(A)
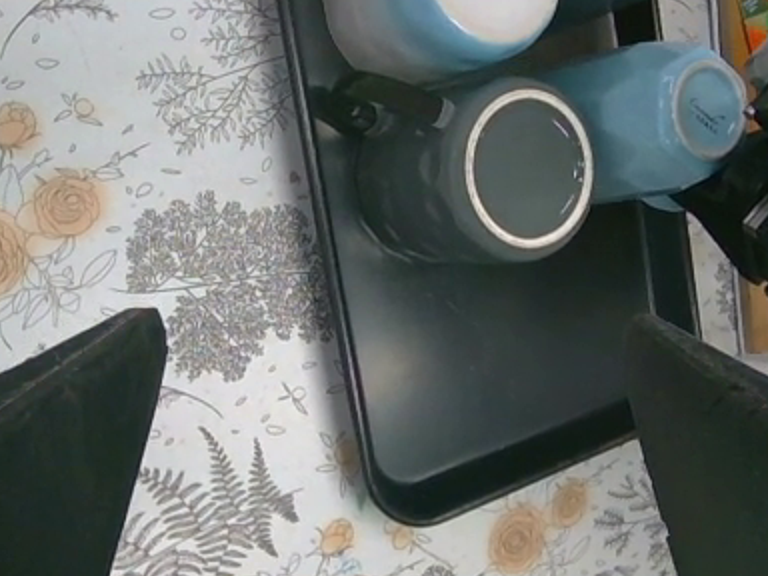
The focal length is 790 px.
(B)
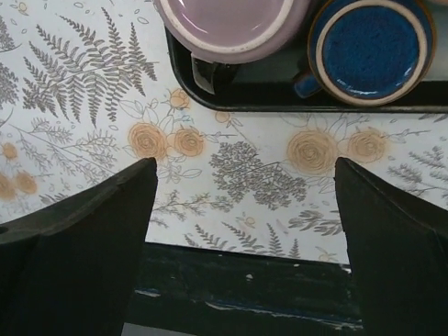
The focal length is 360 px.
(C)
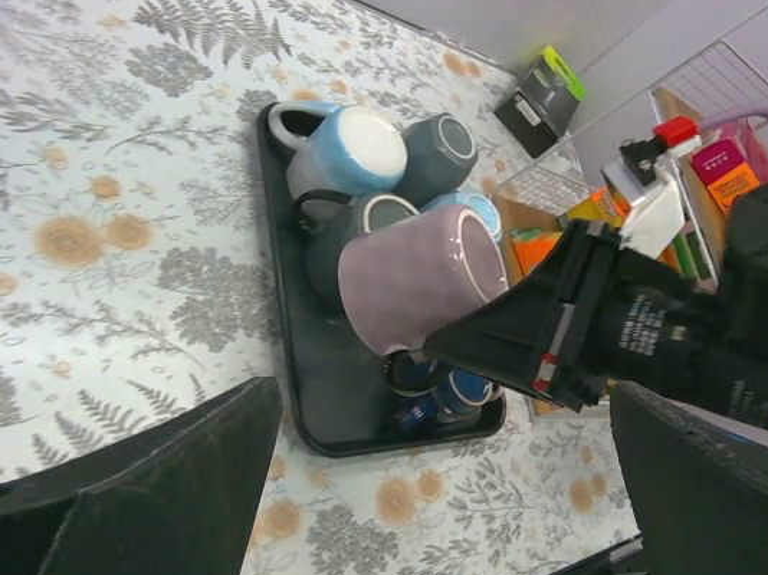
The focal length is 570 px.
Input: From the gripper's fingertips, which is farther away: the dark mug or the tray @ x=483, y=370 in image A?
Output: the tray
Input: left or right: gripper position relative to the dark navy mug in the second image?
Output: left
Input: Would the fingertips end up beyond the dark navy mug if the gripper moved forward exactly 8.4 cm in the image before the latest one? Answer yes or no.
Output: yes
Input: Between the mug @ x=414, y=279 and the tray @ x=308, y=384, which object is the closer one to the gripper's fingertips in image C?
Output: the mug
